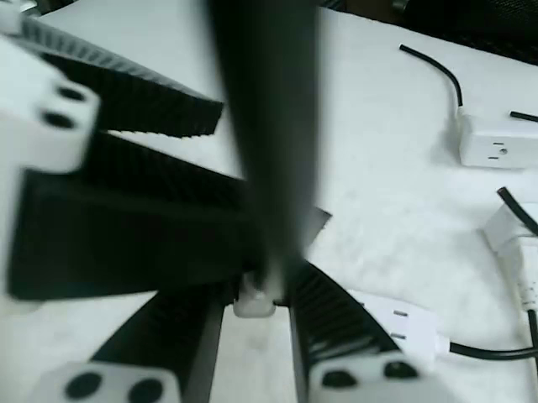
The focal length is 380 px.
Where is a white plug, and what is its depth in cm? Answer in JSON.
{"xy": [492, 144], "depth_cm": 27.2}
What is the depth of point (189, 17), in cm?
52.7
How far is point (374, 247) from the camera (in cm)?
25.6
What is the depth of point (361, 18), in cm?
47.7
